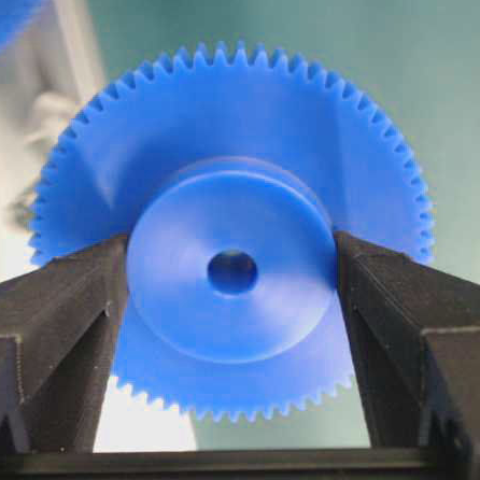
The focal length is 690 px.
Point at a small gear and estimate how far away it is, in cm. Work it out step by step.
Pixel: (241, 264)
Edges: (121, 384), (327, 71)
Size in pixels = sqrt((327 - 121)^2 + (384 - 71)^2) = 375 px
Physical size ≈ 9.5 cm
Depth = focal length * physical size / size in pixels = 690 * 9.5 / 375 = 17.5 cm
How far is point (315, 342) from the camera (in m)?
0.171
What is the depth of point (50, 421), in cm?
12.2
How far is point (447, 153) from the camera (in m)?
0.292
